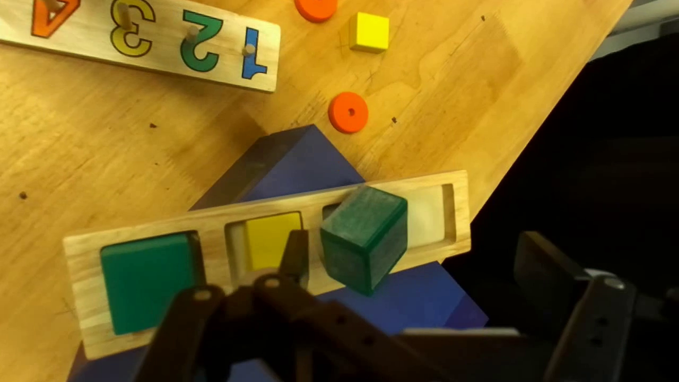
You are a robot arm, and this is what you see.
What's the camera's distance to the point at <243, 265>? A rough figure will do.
approx. 0.19 m
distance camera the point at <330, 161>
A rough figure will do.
approx. 0.22 m
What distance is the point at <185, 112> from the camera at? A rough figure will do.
approx. 0.30 m
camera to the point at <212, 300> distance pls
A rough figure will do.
approx. 0.10 m
